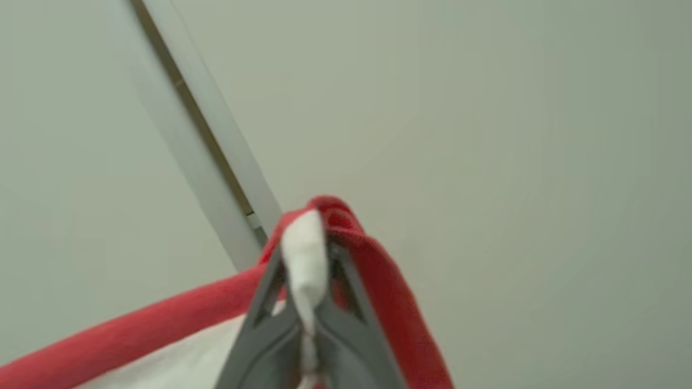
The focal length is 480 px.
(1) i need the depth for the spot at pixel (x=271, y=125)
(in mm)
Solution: About 528 mm.
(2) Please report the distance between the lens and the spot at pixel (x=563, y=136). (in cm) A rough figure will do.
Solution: It's about 49 cm away.
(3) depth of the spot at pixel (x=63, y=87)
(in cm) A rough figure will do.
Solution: 55 cm.
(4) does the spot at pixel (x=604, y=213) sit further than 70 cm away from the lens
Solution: Nope.
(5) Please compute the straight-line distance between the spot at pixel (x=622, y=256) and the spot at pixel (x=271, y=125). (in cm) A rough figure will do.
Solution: They're about 38 cm apart.
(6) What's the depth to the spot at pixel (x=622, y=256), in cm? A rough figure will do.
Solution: Roughly 49 cm from the viewpoint.
